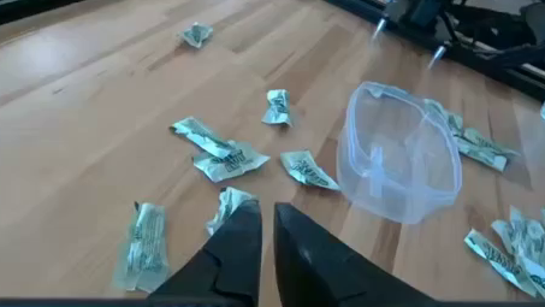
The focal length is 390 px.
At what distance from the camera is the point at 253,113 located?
0.376 meters

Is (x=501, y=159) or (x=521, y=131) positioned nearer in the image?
(x=501, y=159)

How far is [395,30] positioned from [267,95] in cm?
38.0

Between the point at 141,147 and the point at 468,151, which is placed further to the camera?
the point at 468,151

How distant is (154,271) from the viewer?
223 millimetres

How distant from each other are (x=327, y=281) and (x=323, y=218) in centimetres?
24.3

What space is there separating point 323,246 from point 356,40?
57.3 cm

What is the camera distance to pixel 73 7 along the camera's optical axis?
41.2 cm

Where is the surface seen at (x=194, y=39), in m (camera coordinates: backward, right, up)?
(-0.446, -0.091, 0.133)

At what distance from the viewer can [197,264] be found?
0.069 metres

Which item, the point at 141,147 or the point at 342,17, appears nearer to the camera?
the point at 141,147

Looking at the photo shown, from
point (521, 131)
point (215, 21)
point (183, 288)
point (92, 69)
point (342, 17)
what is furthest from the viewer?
point (342, 17)

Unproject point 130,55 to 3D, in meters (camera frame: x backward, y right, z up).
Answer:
(-0.381, -0.143, 0.098)

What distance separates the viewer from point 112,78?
34.3cm

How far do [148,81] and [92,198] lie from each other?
14.9 cm

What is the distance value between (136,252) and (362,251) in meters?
0.163

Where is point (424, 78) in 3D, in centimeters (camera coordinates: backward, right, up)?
(-57.8, 21.4, 10.6)

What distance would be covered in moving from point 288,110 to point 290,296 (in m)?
0.318

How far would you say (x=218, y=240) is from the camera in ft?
0.263

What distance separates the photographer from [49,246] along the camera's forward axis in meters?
0.212

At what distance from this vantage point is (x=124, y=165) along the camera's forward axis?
0.275m

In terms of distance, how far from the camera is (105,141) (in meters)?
0.285

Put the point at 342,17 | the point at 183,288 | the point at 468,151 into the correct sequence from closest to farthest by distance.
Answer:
the point at 183,288 → the point at 468,151 → the point at 342,17
